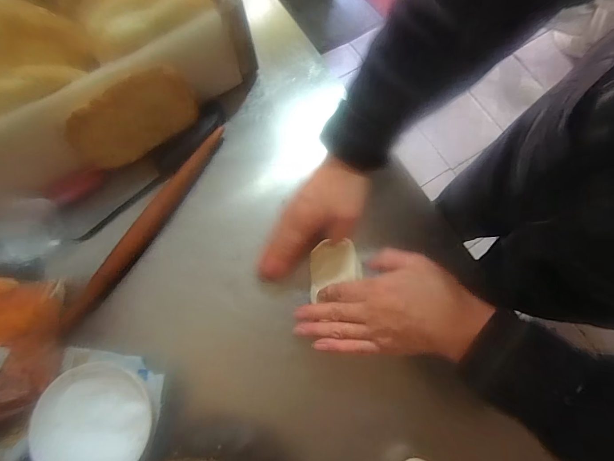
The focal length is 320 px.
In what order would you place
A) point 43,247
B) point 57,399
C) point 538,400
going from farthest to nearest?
point 43,247 → point 57,399 → point 538,400

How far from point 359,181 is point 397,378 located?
29.6 centimetres

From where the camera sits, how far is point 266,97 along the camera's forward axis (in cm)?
47.0

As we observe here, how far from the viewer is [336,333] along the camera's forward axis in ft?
1.095

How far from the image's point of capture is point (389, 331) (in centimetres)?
30.4

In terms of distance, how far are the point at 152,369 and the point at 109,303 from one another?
101 millimetres

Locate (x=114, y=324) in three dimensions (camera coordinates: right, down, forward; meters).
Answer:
(-0.241, 0.117, 0.398)

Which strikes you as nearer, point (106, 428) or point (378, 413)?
point (106, 428)

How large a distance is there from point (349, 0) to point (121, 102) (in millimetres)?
1732

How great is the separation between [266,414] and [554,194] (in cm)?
41.9

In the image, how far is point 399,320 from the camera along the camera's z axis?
301 millimetres

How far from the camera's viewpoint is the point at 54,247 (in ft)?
1.342

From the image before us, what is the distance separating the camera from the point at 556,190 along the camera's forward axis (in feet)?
1.083

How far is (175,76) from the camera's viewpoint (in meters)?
0.368

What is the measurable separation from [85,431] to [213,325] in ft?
0.549

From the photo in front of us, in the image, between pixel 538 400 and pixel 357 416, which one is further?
pixel 357 416

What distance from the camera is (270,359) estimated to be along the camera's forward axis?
438 mm

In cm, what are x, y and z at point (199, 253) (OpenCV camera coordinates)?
(-15.3, 3.3, 45.3)

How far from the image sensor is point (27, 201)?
1.295 feet

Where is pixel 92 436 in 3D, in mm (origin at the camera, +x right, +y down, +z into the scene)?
(-224, 216, 333)

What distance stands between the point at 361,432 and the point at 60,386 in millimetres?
349

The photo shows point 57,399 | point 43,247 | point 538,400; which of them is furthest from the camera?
point 43,247

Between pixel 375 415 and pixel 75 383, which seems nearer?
pixel 75 383
